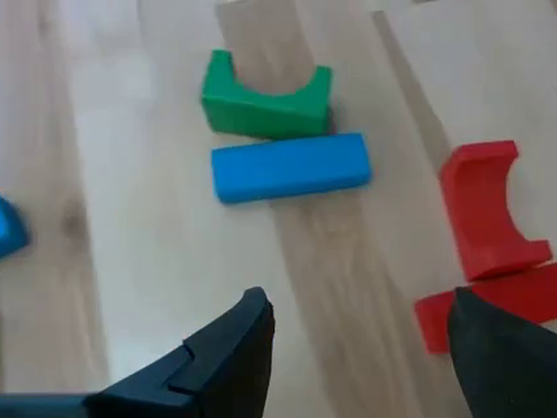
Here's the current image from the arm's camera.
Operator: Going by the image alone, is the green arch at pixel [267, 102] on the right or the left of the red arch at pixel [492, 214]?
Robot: left
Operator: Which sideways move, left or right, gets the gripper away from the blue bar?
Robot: right
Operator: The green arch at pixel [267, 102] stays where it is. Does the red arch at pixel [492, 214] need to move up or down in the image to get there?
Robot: up
